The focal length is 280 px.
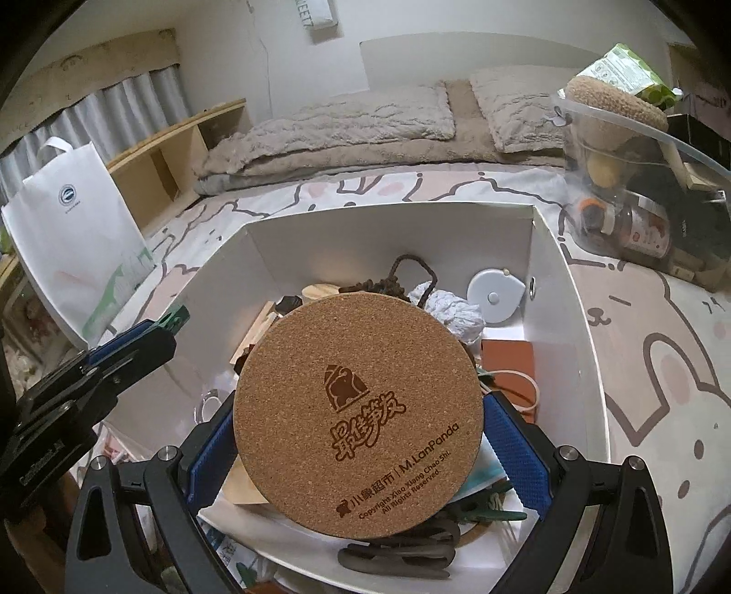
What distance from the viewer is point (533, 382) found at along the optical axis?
182mm

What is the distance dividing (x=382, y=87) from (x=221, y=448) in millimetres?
1158

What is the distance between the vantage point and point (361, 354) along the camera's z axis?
9.9 cm

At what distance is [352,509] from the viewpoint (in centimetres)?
8.2

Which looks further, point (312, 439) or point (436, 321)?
point (436, 321)

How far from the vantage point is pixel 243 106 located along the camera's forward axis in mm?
910

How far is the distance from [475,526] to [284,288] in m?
0.32

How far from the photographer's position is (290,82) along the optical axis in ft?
2.73

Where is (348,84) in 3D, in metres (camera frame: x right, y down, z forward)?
(-0.077, -0.889, 0.823)

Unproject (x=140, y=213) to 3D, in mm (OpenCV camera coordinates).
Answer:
(-876, -387, 762)

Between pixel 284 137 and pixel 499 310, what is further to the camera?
pixel 284 137

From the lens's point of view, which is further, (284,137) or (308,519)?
(284,137)

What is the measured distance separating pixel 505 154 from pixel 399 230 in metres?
0.53

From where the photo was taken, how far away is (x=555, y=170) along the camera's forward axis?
477mm

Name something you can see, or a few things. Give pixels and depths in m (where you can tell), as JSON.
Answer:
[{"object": "white shopping bag", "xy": [68, 237]}, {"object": "white open box", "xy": [566, 292], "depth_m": 0.137}, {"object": "round cork coaster", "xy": [359, 411], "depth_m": 0.092}, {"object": "clear plastic bin", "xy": [639, 192]}]

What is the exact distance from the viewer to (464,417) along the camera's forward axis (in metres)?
0.10

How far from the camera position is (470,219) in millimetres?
222

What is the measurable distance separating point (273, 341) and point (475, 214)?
0.651 ft
